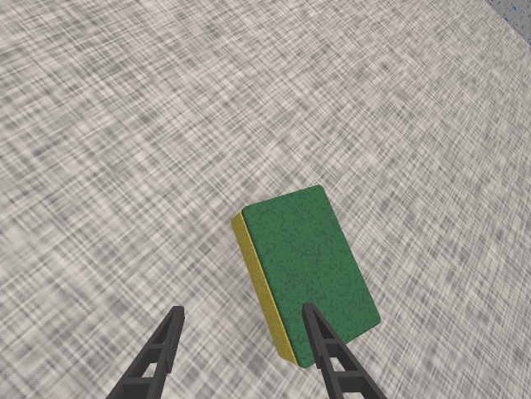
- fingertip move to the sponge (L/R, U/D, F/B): Right 42 mm, up 2 mm, forward 37 mm.
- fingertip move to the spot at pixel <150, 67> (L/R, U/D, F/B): Left 81 mm, up 142 mm, forward 148 mm.
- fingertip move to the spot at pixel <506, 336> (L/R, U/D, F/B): Right 266 mm, down 110 mm, forward 83 mm.
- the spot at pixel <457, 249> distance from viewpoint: 299 mm.
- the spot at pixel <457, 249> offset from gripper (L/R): Right 230 mm.
